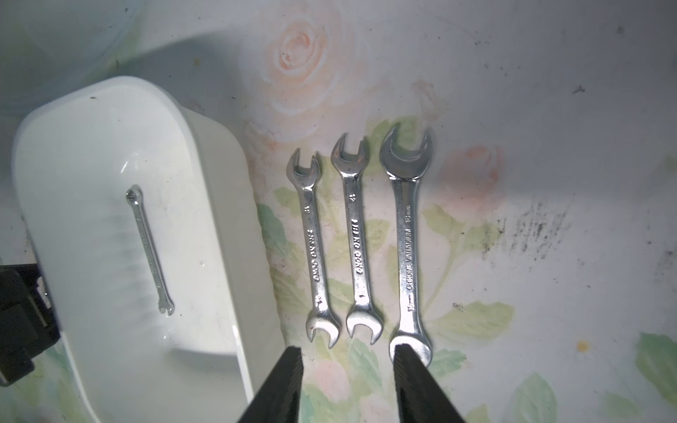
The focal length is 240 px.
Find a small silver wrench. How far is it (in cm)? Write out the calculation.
Pixel: (135, 197)
Opposite edges: (131, 187), (168, 315)
Apparent size = sqrt((168 - 131)^2 + (315 - 187)^2) = 133 px
Physical size: about 12.6 cm
Distance from the camera = focal length * physical size / apparent size = 240 * 12.6 / 133 = 22.7 cm
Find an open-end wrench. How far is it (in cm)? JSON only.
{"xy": [405, 169], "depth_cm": 17.0}
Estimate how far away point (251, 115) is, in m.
0.19
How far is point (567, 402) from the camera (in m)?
0.17
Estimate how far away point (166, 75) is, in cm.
20.7
